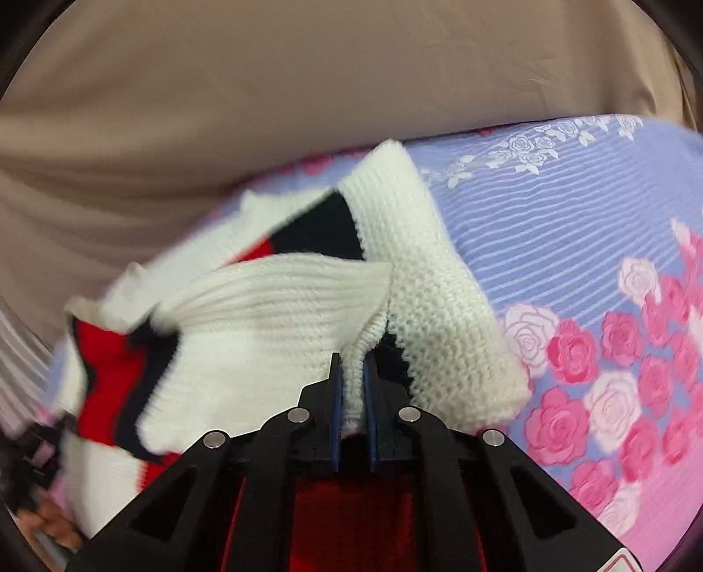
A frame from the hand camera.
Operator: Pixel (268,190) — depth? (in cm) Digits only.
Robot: 26
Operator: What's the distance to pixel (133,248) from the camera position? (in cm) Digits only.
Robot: 34
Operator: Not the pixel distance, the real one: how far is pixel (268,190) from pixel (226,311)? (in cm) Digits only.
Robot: 17
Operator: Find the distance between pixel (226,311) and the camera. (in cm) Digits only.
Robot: 14
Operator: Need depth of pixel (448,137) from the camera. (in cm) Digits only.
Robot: 21
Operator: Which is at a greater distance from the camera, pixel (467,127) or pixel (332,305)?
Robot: pixel (467,127)
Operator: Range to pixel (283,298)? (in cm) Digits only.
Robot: 13
